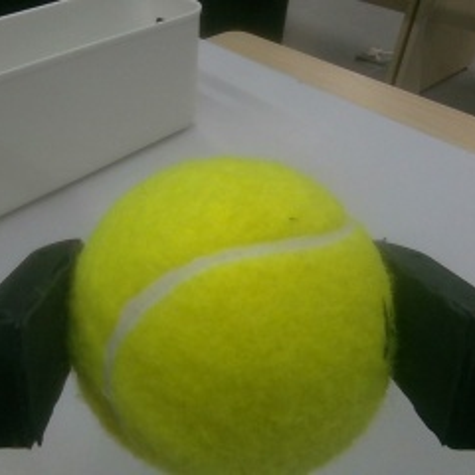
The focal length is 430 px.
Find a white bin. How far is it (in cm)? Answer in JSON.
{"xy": [18, 99], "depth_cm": 25.5}
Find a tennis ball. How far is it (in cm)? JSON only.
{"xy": [230, 297], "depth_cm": 6.9}
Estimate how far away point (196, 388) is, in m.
0.069
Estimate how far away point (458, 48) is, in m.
1.759
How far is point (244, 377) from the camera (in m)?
0.068
